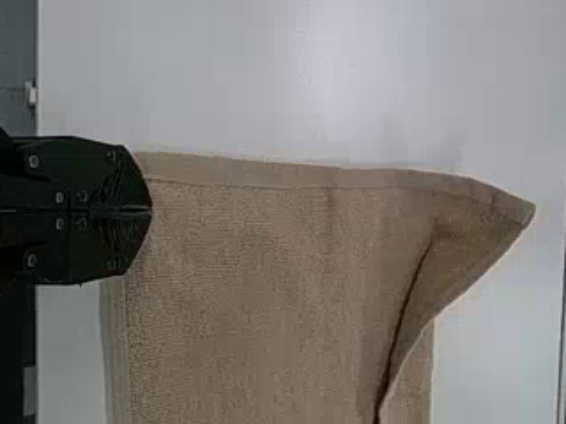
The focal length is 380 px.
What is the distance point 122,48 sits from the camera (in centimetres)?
22.4

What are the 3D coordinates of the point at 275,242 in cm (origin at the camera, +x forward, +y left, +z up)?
(28.9, 0.6, -2.3)

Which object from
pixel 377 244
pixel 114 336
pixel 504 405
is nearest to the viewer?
pixel 114 336

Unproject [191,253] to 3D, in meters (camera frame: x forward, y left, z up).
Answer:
(0.259, 0.062, -0.028)

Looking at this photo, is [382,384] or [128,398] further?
[382,384]

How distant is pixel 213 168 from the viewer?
0.261 metres

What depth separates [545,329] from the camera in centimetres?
50.0

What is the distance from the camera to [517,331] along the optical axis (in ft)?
1.518

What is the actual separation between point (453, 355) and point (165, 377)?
0.962 ft

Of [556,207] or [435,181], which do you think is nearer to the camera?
[435,181]

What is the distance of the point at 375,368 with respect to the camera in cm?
35.4

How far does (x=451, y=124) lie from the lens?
14.79 inches

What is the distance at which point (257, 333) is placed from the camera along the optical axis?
290mm

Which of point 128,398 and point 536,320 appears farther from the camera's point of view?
point 536,320

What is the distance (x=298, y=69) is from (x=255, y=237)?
0.130m

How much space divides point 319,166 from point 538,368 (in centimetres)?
43.0

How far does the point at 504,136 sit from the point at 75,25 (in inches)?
16.67

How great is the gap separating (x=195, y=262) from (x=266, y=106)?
121mm

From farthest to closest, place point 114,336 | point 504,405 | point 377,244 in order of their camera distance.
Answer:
point 504,405
point 377,244
point 114,336

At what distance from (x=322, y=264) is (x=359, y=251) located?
0.040 meters

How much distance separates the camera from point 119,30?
222 millimetres

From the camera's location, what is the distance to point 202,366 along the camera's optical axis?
26.7 cm

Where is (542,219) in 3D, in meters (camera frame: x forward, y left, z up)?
(0.481, -0.325, -0.010)
